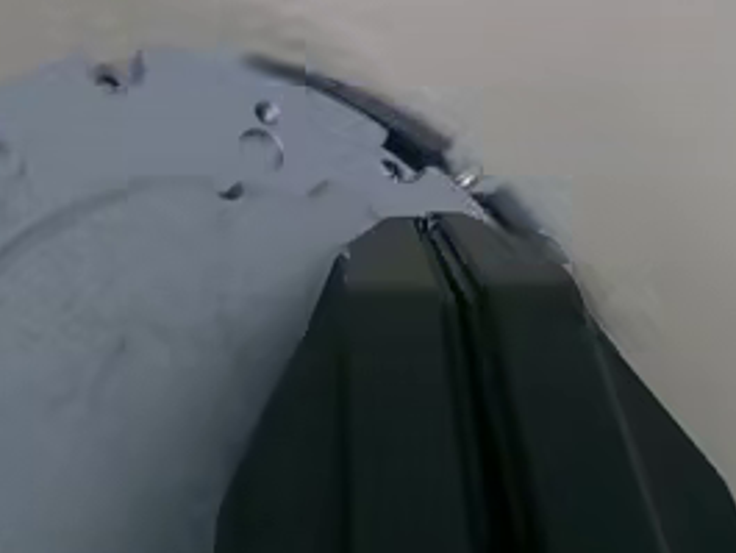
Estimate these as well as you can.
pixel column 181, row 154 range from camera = 9.9 cm
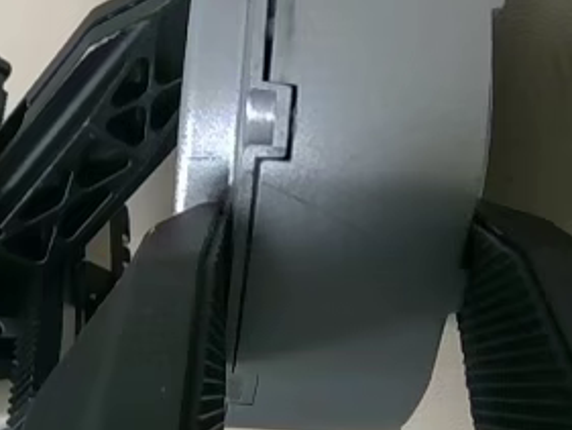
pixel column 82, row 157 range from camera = 14.0 cm
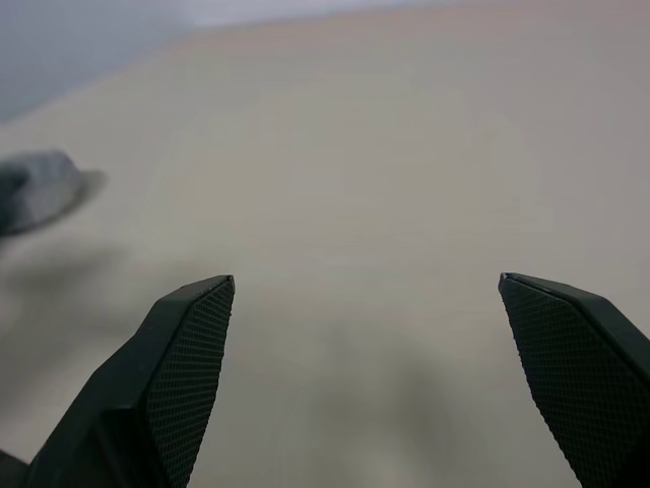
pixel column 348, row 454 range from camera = 14.0 cm
